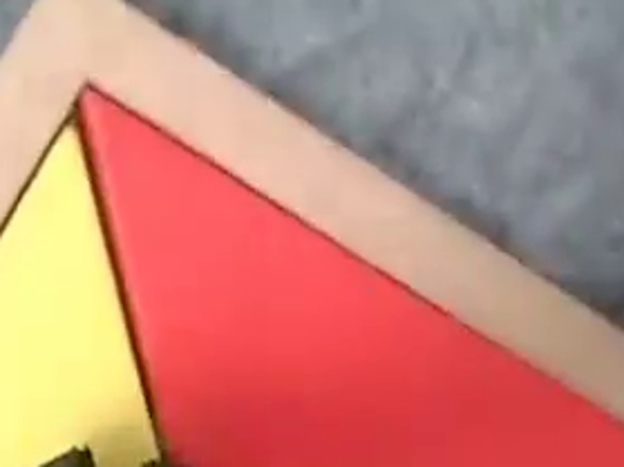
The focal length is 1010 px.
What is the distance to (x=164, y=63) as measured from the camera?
0.128m

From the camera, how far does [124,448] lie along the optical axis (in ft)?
0.439

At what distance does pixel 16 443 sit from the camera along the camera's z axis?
0.425 ft

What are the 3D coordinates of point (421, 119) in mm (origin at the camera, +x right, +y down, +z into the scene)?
(14, -15, 140)

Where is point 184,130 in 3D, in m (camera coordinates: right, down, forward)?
(-0.016, -0.013, 0.129)

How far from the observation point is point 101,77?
0.126 m

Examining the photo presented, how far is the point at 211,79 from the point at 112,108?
13 millimetres

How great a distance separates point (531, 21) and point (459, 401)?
0.167 feet

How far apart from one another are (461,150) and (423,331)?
25 mm

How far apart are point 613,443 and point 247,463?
2.01 inches

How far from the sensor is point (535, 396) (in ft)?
0.473

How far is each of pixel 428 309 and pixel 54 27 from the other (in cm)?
6.1

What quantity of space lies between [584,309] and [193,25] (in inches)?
2.55

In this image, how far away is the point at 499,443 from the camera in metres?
0.144

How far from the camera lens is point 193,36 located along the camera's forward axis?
0.132 m

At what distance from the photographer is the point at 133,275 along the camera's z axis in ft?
0.426

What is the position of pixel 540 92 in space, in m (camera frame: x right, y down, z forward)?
(0.030, -0.018, 0.143)

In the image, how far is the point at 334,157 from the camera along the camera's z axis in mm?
134
